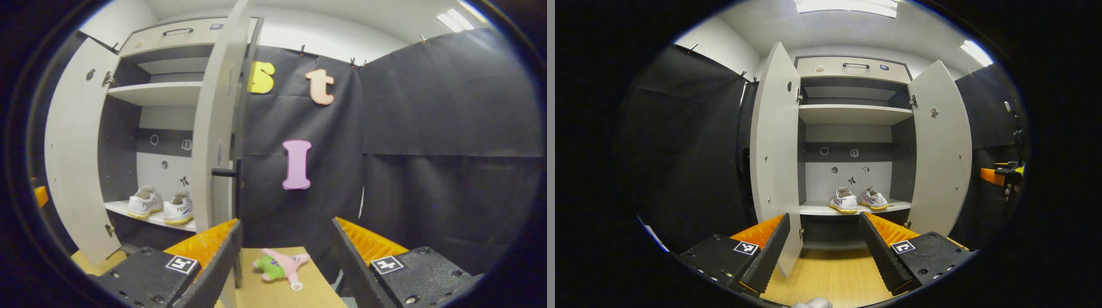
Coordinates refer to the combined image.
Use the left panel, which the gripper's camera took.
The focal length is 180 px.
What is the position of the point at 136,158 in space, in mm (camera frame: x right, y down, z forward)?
(-645, 23, 622)

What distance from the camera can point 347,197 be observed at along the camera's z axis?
992mm

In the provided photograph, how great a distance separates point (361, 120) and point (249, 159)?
770 millimetres

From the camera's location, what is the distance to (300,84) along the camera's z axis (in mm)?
989

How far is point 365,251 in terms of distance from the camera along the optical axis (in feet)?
0.273

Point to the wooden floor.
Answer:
[282,307]

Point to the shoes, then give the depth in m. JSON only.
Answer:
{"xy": [142, 204], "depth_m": 0.397}

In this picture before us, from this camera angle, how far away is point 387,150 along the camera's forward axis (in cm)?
80.9

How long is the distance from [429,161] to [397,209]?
0.344 m

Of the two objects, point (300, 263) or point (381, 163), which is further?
point (381, 163)

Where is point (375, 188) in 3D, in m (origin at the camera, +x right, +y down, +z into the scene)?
(0.613, 0.240, 0.896)

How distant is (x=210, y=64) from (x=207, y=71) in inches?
0.43

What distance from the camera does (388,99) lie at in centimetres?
78.8

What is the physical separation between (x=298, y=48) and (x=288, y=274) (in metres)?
1.503

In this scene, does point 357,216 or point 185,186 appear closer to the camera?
point 185,186

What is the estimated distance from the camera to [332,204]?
38.58 inches

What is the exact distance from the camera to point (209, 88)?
16.1cm

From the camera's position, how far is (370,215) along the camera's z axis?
90.6cm
